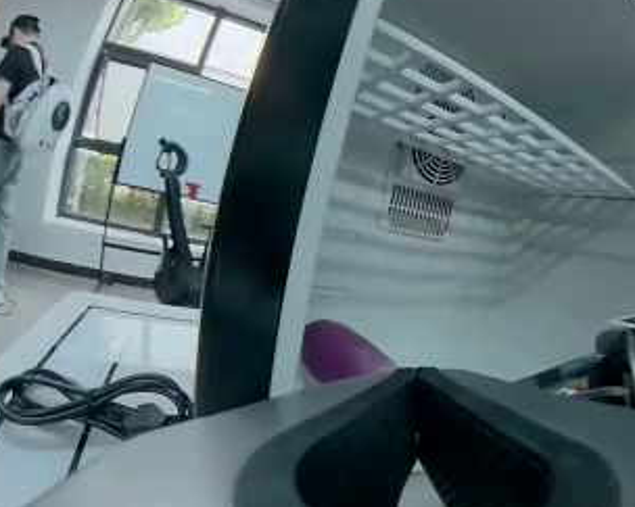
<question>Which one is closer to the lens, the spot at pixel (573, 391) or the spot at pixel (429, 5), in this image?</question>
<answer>the spot at pixel (573, 391)</answer>
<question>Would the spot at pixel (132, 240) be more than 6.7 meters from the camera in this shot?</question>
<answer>no</answer>
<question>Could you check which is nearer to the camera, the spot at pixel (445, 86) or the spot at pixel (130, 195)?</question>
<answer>the spot at pixel (445, 86)</answer>
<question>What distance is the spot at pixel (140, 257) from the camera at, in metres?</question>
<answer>2.921 meters</answer>
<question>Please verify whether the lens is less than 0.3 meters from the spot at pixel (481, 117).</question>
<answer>yes</answer>
